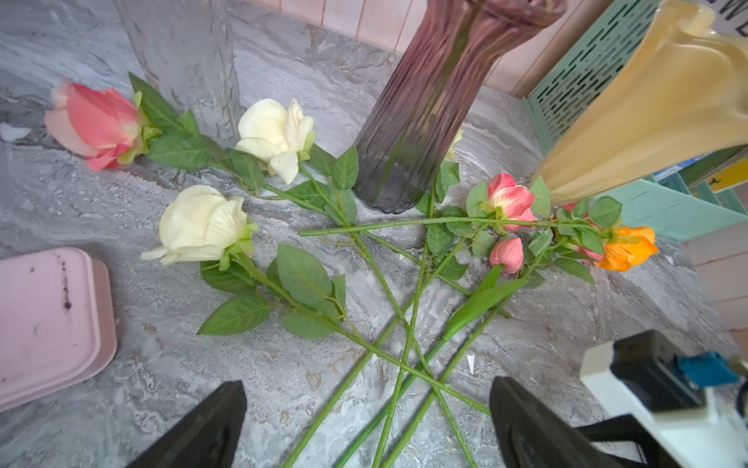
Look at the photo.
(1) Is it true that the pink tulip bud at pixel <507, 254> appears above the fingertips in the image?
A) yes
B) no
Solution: A
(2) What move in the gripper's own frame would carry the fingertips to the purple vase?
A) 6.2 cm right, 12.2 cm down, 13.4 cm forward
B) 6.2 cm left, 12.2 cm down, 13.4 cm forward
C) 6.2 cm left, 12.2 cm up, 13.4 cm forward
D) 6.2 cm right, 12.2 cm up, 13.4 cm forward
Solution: D
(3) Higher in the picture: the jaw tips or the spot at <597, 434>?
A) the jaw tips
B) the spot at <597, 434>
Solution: A
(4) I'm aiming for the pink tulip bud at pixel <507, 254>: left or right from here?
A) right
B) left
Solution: A
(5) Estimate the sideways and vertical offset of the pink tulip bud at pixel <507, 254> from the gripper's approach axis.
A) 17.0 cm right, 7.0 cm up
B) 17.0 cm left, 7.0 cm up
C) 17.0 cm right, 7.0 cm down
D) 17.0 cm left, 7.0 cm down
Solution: C
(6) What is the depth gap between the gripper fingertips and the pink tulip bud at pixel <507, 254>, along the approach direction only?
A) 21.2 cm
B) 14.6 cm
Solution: A
